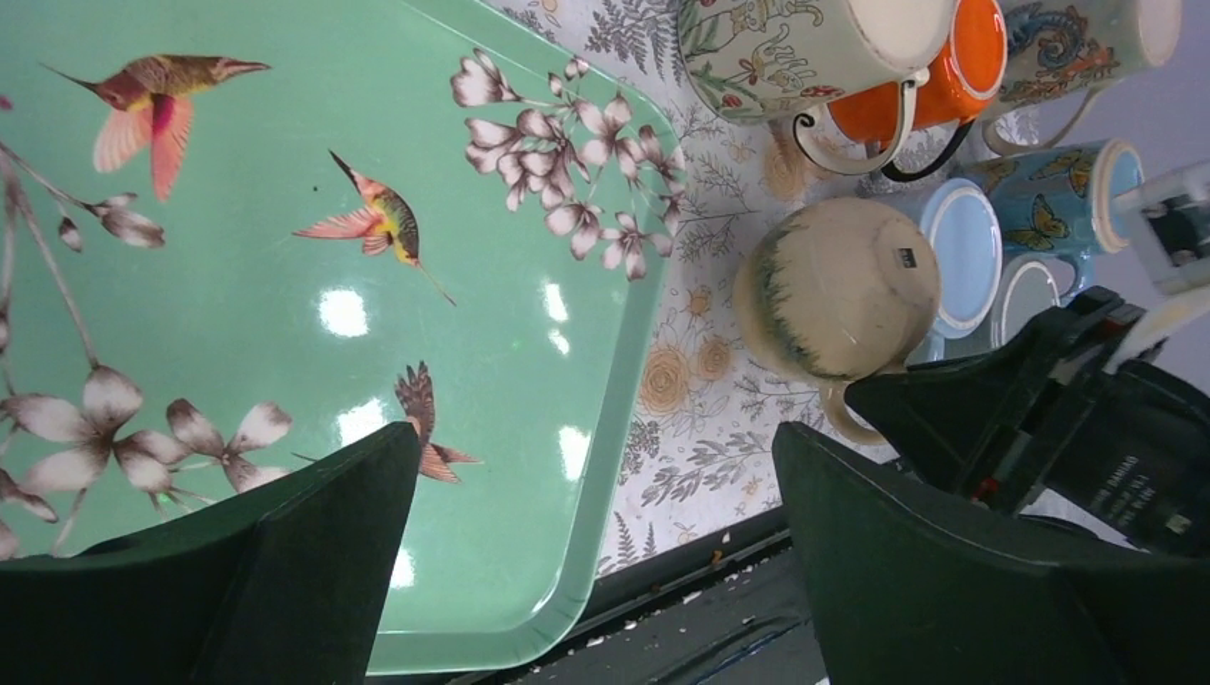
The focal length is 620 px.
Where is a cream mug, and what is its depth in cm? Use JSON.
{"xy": [838, 278], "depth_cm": 30.4}
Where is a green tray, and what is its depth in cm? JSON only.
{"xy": [258, 328], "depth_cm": 25.1}
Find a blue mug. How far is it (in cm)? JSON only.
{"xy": [1052, 189], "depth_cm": 45.0}
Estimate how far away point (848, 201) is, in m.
0.325
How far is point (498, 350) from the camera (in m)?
0.310
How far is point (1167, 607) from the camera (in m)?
0.047
